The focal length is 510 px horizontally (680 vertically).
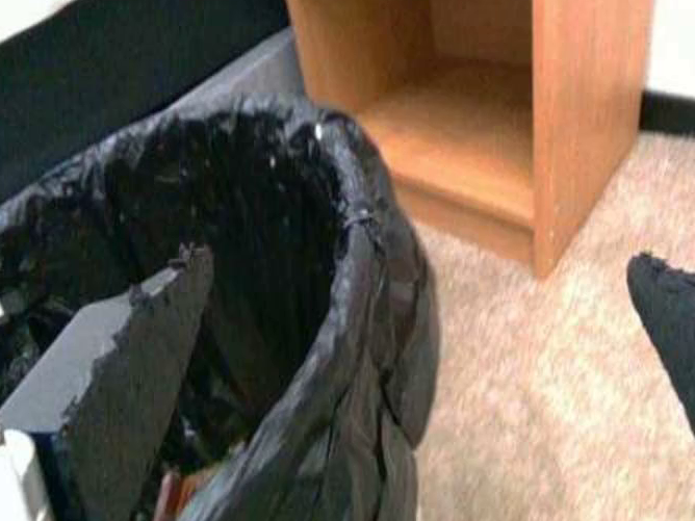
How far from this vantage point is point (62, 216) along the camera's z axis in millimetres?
343

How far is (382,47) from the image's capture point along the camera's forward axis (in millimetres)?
861

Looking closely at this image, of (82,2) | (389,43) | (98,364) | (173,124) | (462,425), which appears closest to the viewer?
(98,364)

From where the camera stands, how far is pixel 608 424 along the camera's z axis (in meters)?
0.463

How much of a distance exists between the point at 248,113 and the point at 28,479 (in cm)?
27.1

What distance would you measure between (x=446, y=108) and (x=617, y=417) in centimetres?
45.3

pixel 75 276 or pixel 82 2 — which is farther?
pixel 82 2

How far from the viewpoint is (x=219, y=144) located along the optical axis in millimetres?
341

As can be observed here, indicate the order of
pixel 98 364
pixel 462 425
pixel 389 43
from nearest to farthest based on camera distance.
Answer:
pixel 98 364
pixel 462 425
pixel 389 43

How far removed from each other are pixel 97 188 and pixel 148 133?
44 mm

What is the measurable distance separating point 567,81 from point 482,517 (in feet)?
1.161

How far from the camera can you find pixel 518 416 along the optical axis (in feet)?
1.625

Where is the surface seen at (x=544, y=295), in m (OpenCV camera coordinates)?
(0.236, 0.032, 0.591)

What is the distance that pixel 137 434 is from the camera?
0.306 ft

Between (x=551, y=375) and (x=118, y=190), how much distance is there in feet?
1.386

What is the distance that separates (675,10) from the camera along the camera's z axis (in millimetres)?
680

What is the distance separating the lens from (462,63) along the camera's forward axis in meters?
0.896

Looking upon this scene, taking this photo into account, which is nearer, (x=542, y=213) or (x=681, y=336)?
(x=681, y=336)

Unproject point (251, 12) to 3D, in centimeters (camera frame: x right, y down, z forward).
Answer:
(-14.7, -28.7, 79.7)

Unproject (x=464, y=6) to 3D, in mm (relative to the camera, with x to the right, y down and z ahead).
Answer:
(208, -336, 887)

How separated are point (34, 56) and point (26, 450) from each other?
64.7cm

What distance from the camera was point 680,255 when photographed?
577mm
